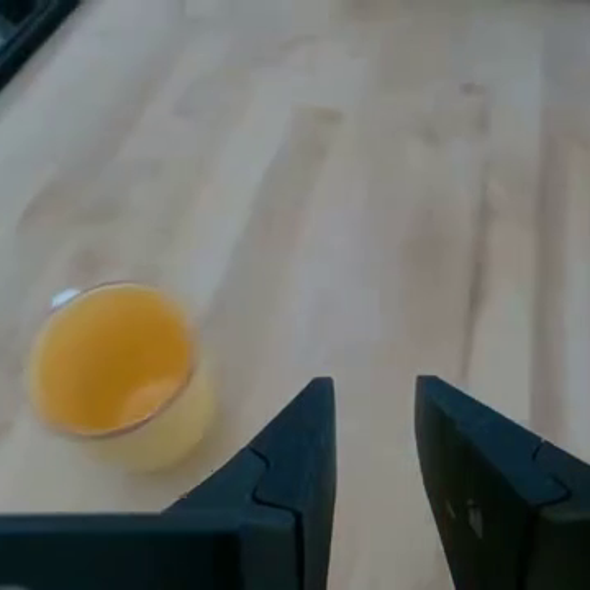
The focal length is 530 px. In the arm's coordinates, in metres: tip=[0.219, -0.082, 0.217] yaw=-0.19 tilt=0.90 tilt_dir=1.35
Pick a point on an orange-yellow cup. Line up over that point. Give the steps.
Orange-yellow cup: at (123, 394)
Spot straight below the gripper: (323, 543)
Gap right in the picture ≈ -0.126 m
Gap up in the picture ≈ 0.084 m
Picture right, in the arm's axes = (cos(yaw), sin(yaw)) = (cos(-0.19), sin(-0.19)) = (0.982, -0.189)
Picture up, in the arm's axes = (-sin(yaw), cos(yaw)) = (0.189, 0.982)
Move = gap right × picture right + gap up × picture up = -0.126 × (0.982, -0.189) + 0.084 × (0.189, 0.982) = (-0.108, 0.106) m
Goal = tip + move = (0.219, -0.082) + (-0.108, 0.106) = (0.111, 0.024) m
Distance to move = √((-0.108)² + 0.106²) = 0.151 m
Already lined up (within 0.02 m)? 0.151 ≥ 0.02, so no
